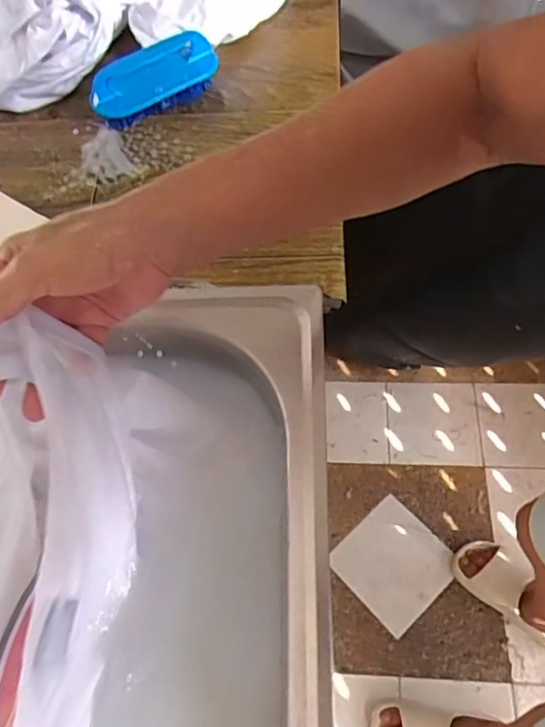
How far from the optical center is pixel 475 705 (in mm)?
1009

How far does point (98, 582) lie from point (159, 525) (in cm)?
5.6

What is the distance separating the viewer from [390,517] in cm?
117.3

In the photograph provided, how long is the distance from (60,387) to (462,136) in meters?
0.269

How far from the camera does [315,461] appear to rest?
0.391 m

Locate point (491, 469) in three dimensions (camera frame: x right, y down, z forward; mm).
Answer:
(463, 224, 1205)

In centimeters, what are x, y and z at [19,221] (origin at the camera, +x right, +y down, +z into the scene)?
(-21.8, -12.2, 49.1)

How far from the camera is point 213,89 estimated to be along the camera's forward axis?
22.24 inches

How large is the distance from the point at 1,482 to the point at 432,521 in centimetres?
97.7

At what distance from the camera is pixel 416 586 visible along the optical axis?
111.3 cm

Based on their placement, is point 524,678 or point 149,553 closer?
point 149,553

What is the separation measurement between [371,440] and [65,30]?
95.8cm

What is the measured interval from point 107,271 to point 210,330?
15.6 centimetres

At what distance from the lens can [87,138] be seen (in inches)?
21.38

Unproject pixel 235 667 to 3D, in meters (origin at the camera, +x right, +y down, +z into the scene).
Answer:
(-0.024, 0.199, 0.373)

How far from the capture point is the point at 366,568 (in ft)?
3.701

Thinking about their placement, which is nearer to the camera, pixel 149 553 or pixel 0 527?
pixel 0 527

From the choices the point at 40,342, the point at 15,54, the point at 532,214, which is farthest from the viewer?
the point at 532,214

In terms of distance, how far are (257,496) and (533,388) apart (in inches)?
40.96

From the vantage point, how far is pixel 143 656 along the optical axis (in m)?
0.374

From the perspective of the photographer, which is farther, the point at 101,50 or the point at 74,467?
the point at 101,50

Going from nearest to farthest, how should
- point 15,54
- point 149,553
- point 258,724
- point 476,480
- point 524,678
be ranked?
point 258,724, point 149,553, point 15,54, point 524,678, point 476,480

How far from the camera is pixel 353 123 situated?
0.312 metres
